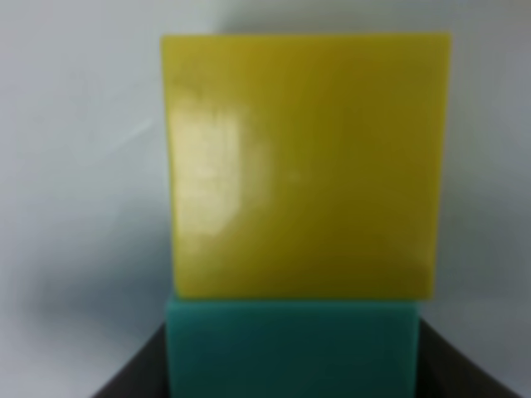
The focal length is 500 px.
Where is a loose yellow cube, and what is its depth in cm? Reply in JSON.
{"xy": [304, 165], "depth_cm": 8.6}
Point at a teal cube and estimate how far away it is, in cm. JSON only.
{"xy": [289, 347], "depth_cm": 9.3}
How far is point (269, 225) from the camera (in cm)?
8.8
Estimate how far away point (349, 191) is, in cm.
8.7
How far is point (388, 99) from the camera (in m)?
0.08
